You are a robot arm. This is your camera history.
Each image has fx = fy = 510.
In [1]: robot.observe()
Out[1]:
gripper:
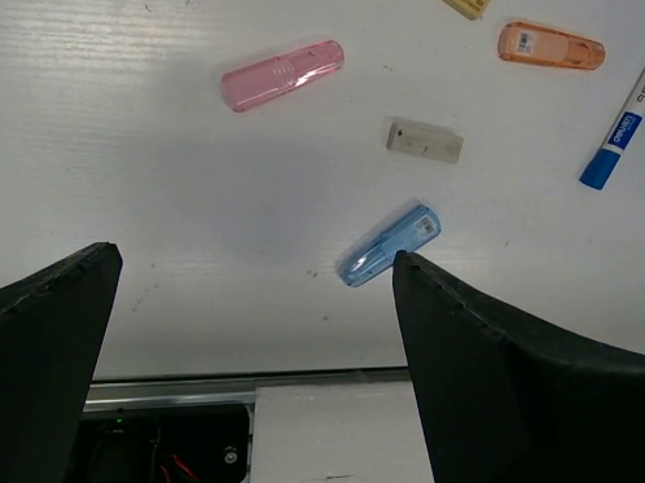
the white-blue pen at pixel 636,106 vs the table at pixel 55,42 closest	table
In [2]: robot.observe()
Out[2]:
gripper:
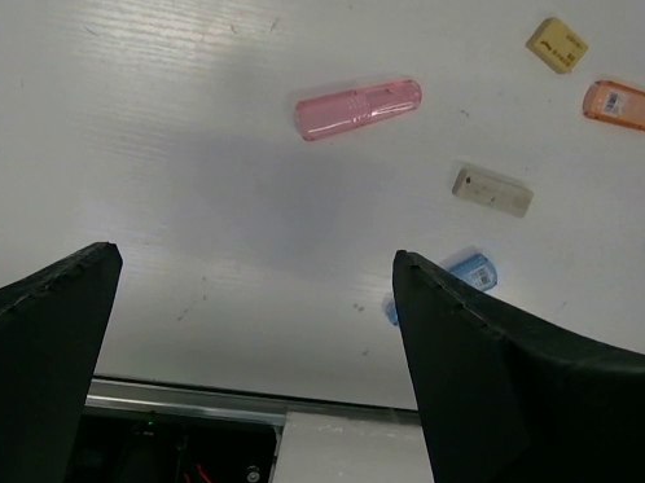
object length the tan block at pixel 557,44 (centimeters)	3.5
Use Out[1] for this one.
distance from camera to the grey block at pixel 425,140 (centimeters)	36.6
